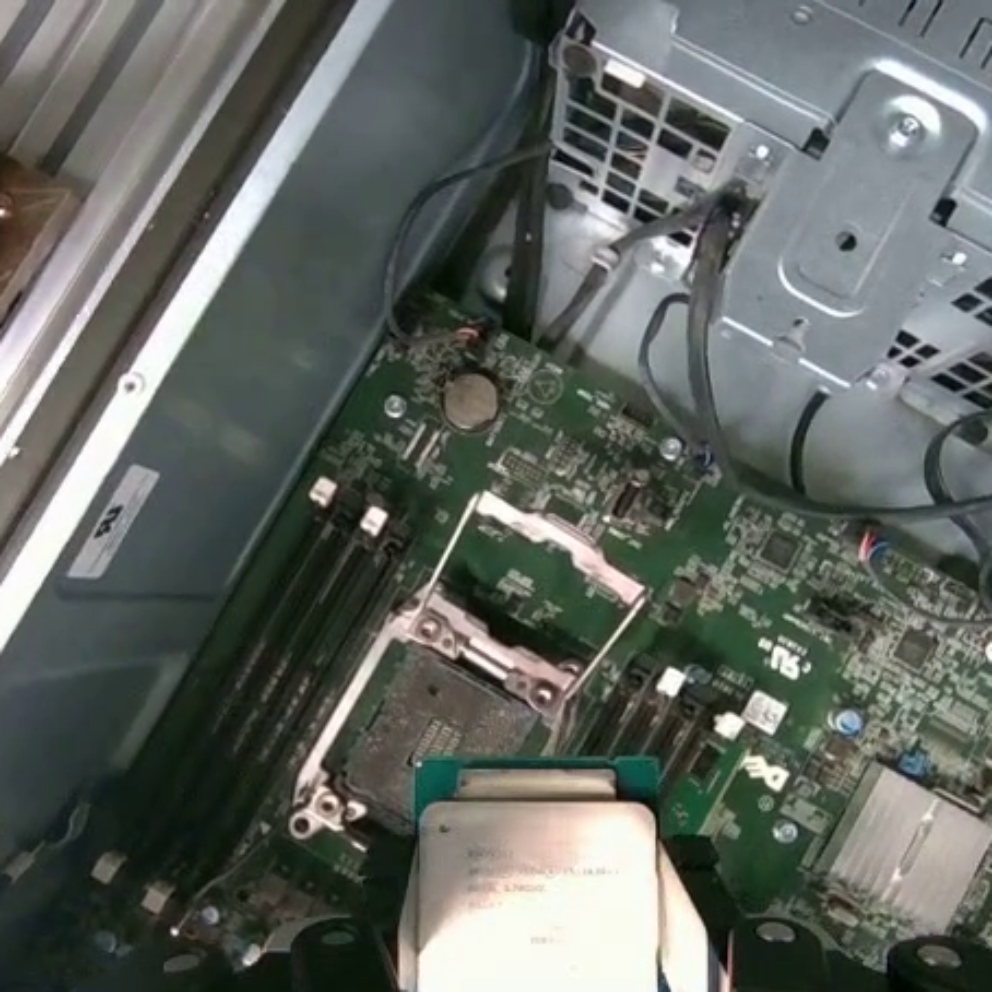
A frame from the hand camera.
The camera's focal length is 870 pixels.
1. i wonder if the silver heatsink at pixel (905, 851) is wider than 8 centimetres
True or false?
false
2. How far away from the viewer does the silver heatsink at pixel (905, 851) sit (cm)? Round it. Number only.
29
